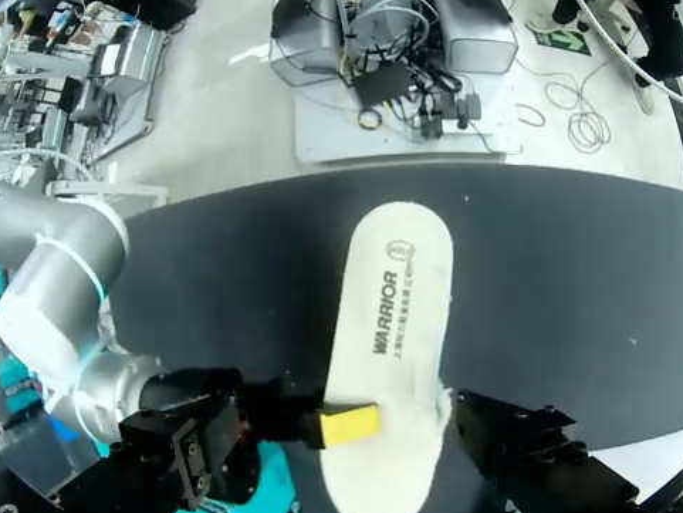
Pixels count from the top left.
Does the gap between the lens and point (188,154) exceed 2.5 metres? no
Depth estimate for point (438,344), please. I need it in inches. 6.7 inches
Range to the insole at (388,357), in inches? 7.0 inches
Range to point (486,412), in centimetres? 7.6 centimetres
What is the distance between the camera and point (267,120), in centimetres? 115.9 centimetres
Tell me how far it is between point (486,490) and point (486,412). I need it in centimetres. 41.9 centimetres
